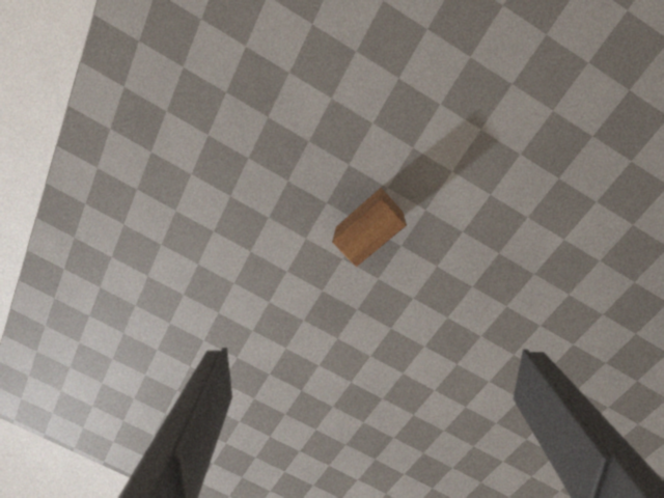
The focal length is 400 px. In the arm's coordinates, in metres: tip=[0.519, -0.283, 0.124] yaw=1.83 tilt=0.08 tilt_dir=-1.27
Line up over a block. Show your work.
Block: at (368, 227)
Going straight down, the gripper lands at: (370, 211)
Gap right in the picture ≈ -0.001 m
Gap up in the picture ≈ -0.010 m
Picture right, in the arm's axes = (cos(yaw), sin(yaw)) = (cos(1.83), sin(1.83)) = (-0.256, 0.967)
Picture up, in the arm's axes = (-sin(yaw), cos(yaw)) = (-0.967, -0.256)
Move = gap right × picture right + gap up × picture up = -0.001 × (-0.256, 0.967) + (-0.010) × (-0.967, -0.256) = (0.010, 0.002) m
Goal = tip + move = (0.519, -0.283) + (0.010, 0.002) = (0.529, -0.281) m
Length of the move = √(0.010² + 0.002²) = 0.010 m
Lined up before moving (within 0.02 m)? 0.010 < 0.02, so yes
